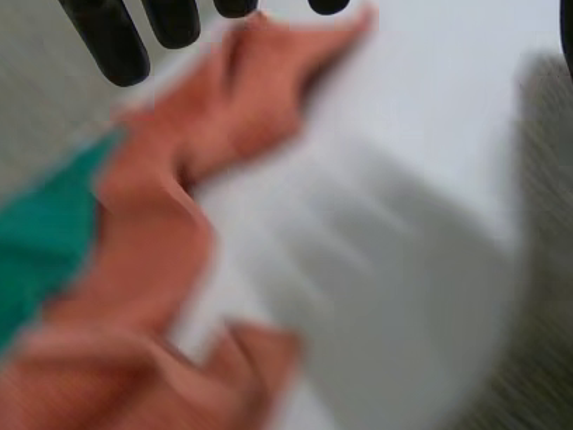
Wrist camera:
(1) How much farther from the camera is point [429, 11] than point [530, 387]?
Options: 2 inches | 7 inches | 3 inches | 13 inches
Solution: 7 inches
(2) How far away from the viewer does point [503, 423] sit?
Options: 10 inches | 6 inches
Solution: 6 inches
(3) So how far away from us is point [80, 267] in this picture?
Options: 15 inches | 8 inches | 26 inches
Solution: 15 inches
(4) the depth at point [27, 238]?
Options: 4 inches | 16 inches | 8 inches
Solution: 16 inches
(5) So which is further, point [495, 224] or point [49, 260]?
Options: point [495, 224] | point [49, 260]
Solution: point [49, 260]
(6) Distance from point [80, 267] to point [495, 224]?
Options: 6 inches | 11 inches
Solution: 11 inches
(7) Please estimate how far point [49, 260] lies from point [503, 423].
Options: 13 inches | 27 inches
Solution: 13 inches
